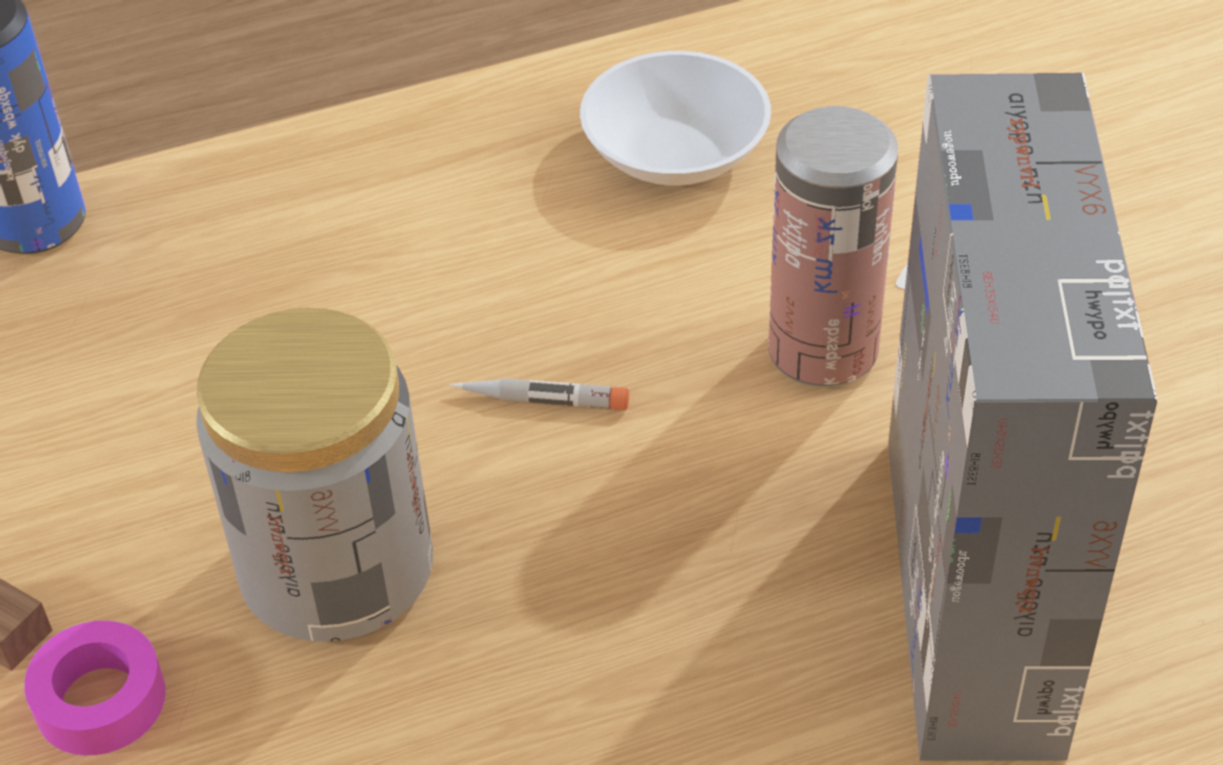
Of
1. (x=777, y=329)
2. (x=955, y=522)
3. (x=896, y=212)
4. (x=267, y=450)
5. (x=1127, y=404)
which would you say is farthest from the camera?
(x=896, y=212)

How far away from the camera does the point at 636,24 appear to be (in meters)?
2.644

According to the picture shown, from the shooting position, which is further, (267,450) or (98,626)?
(98,626)

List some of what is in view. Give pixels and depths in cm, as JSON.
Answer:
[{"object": "can", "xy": [830, 244], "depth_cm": 87.9}, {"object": "box", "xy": [1012, 414], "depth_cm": 65.6}]

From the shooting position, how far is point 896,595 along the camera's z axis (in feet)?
2.846

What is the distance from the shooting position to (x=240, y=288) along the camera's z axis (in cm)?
101.0

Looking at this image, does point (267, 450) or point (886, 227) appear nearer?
point (267, 450)

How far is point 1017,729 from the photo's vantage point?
0.792 m

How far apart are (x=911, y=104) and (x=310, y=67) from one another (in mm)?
1631

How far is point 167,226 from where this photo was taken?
1.043 metres

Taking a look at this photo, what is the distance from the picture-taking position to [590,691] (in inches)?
33.00

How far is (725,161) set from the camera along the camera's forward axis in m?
1.020

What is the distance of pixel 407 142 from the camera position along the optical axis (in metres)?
1.083

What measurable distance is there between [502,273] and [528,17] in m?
1.705

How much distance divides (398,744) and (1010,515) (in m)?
0.279

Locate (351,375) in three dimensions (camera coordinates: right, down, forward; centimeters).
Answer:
(-10.3, -0.3, 79.3)

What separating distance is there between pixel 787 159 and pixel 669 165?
199 millimetres

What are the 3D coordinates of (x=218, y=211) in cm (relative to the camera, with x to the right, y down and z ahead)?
(-20.6, -8.9, 104.9)
